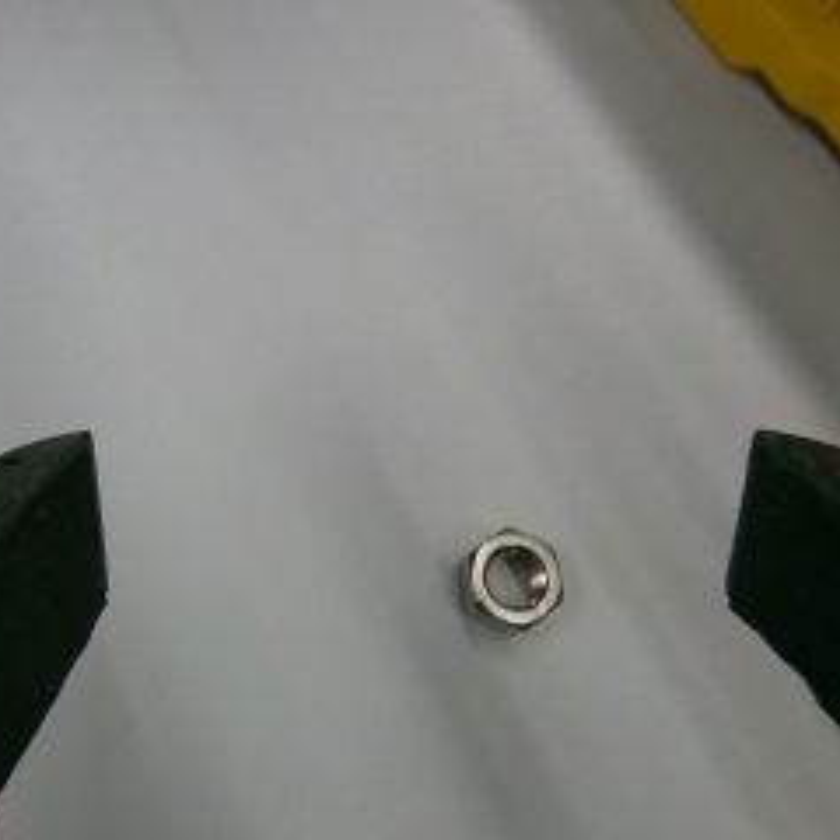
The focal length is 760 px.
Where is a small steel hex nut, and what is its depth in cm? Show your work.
Position in the image: (516, 551)
Endpoints: (460, 579), (561, 579)
Apparent span = 561 - 460 = 101 px
True span ~ 2.3 cm
Depth = focal length * true span / apparent span = 760 * 2.3 / 101 = 17.3 cm
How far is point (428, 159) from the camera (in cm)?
22.1
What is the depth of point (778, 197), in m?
0.226
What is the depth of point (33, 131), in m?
0.214
